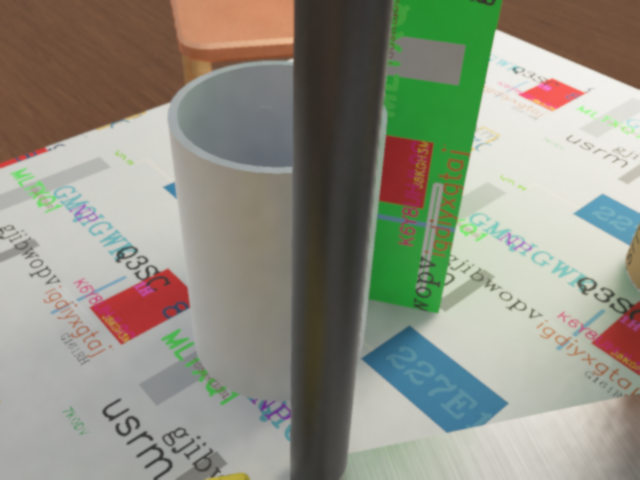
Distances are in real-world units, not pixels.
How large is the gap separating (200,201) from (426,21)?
0.094m

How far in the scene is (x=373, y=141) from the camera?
15.3 cm

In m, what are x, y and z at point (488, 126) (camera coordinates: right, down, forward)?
(0.104, -0.070, 0.438)

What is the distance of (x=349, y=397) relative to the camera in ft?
0.695

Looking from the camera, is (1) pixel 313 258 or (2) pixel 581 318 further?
(2) pixel 581 318

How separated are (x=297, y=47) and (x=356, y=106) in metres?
0.017

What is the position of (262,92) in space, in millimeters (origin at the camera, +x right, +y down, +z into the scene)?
(-21, -55, 264)

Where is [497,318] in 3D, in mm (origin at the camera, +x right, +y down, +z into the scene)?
(79, 35, 313)

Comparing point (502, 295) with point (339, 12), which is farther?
point (502, 295)

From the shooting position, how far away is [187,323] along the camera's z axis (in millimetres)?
305

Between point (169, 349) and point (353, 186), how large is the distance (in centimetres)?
16.3

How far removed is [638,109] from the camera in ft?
1.510

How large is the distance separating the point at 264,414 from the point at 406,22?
15.2cm

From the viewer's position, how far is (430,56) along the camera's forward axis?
239mm

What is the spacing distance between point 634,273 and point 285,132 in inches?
6.89

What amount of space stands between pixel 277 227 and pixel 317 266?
0.049 meters

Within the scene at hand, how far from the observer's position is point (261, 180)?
0.680 ft

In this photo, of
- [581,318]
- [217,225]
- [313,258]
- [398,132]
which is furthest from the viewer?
[581,318]

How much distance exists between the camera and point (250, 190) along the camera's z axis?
210 mm

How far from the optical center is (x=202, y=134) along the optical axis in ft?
0.846

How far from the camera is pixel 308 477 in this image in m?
0.234

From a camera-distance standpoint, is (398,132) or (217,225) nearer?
(217,225)

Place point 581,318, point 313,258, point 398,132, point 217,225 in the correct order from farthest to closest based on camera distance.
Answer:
point 581,318, point 398,132, point 217,225, point 313,258
